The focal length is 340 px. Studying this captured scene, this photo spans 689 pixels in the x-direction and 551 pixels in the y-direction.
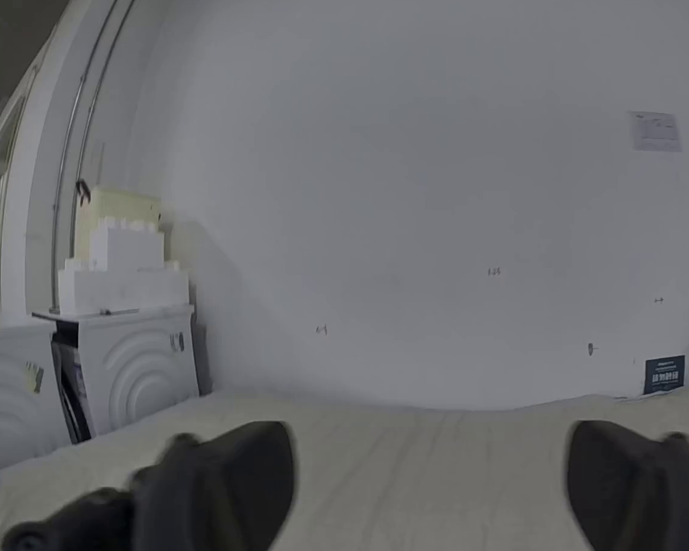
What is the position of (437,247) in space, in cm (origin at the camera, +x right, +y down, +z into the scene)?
(31.7, -9.8, 113.3)

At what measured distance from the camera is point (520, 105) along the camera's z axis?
1009mm

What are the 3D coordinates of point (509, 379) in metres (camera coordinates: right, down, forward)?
(0.543, 0.363, 1.028)

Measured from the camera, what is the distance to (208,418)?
104.1cm

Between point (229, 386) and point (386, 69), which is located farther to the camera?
point (229, 386)

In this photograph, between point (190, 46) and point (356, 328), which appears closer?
point (356, 328)

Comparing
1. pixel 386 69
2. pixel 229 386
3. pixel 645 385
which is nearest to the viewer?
pixel 645 385

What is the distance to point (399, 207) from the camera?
3.895 ft

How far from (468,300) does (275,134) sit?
105.4 cm

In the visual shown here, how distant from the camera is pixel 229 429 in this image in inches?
37.73

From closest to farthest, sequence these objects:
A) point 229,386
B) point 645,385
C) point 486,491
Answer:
point 486,491
point 645,385
point 229,386

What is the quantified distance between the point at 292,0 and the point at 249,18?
0.908 ft

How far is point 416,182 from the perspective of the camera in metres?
1.16

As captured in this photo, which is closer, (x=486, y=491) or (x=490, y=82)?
(x=486, y=491)

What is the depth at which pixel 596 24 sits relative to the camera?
2.823 ft

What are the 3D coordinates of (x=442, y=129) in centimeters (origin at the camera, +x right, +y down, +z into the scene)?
(33.6, -53.4, 112.3)

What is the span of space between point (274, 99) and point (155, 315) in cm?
103.6

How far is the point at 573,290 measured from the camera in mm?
948

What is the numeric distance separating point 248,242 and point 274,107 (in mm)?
606

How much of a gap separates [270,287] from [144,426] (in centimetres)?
72.3

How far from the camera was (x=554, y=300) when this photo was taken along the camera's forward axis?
0.97m

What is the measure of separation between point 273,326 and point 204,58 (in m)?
1.55

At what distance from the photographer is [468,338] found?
1.09 metres
